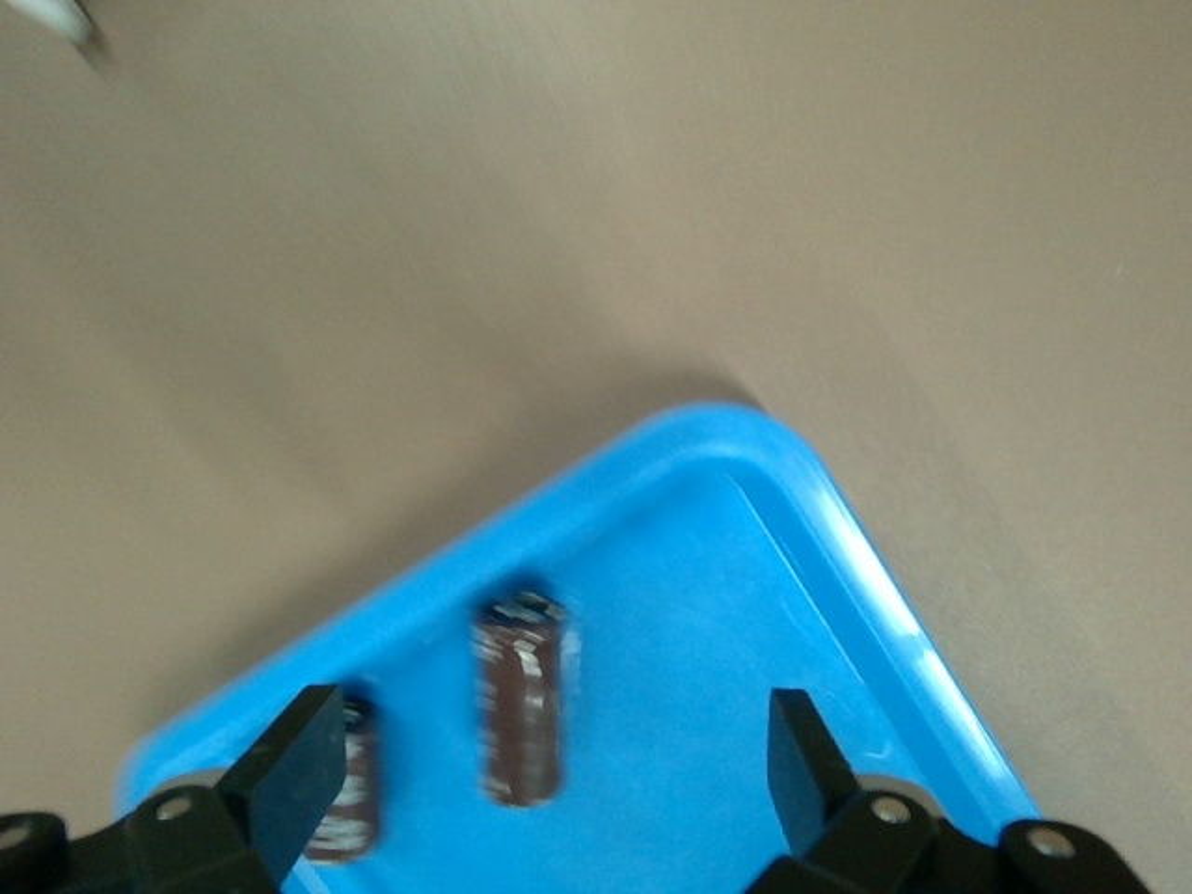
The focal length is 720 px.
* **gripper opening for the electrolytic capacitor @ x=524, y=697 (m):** 0.025
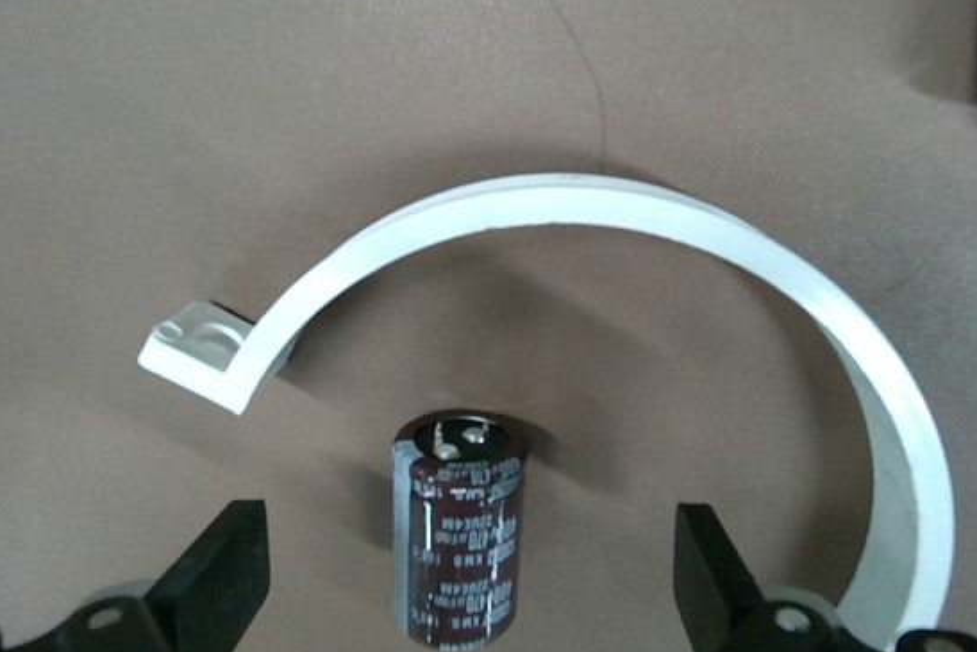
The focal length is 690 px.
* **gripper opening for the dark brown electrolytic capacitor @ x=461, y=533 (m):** 0.028
